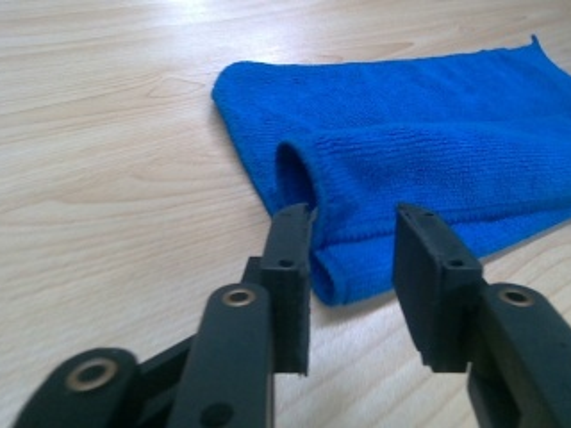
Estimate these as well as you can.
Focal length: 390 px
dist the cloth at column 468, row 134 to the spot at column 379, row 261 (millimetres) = 73
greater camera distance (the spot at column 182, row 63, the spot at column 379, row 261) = spot at column 182, row 63
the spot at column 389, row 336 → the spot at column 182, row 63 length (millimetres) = 185
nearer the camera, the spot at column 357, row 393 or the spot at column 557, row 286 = spot at column 357, row 393
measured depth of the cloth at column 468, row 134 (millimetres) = 169
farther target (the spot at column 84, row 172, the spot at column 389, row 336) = spot at column 84, row 172
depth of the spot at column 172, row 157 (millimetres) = 181
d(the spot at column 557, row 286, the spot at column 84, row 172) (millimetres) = 216
